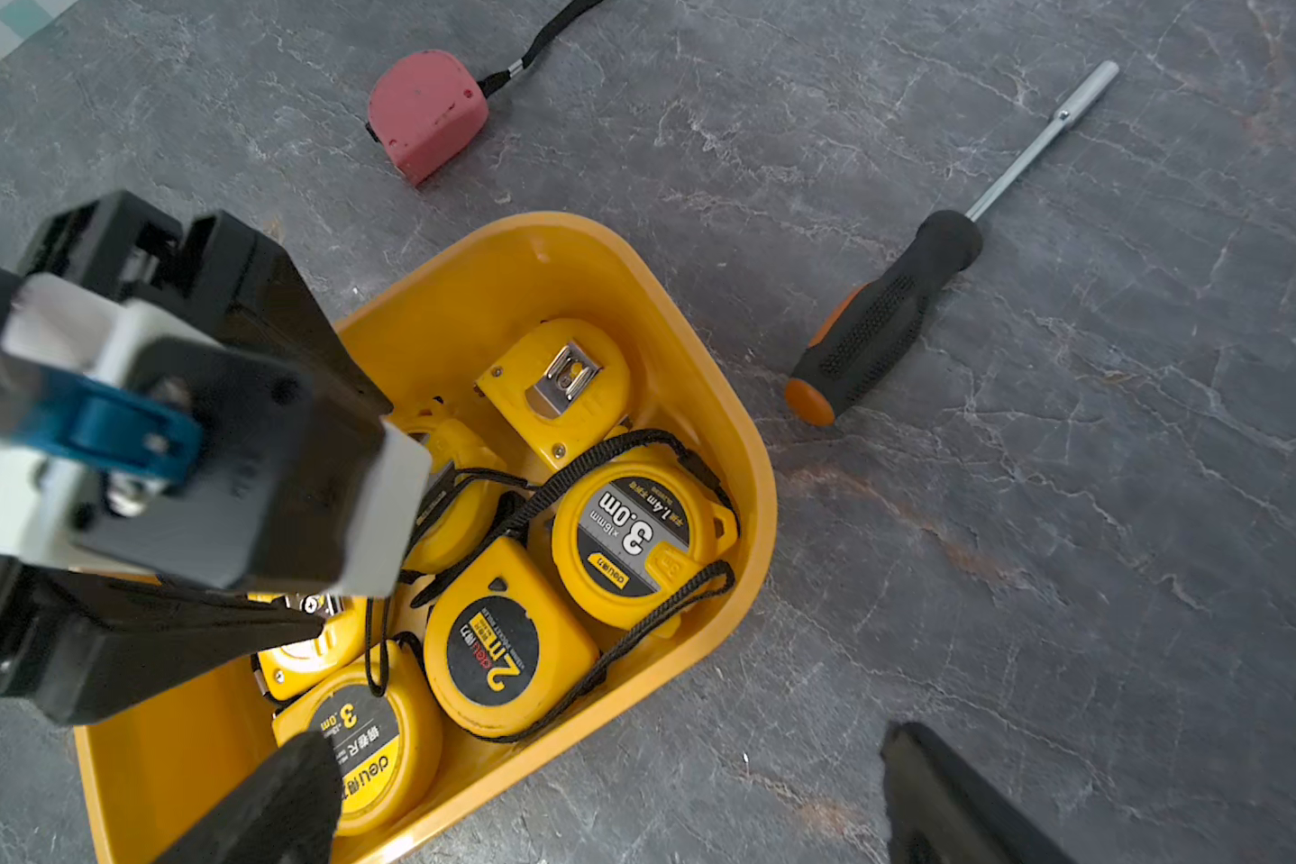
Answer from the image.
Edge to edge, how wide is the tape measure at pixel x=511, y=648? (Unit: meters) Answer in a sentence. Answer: To fit around the tape measure at pixel x=511, y=648, the fingers should spread 0.056 meters.
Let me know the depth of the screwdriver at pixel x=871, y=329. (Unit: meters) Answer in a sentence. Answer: Measured from the camera, the screwdriver at pixel x=871, y=329 is 0.225 meters away.
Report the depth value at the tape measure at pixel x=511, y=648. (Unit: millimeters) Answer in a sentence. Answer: The depth of the tape measure at pixel x=511, y=648 is 219 millimeters.
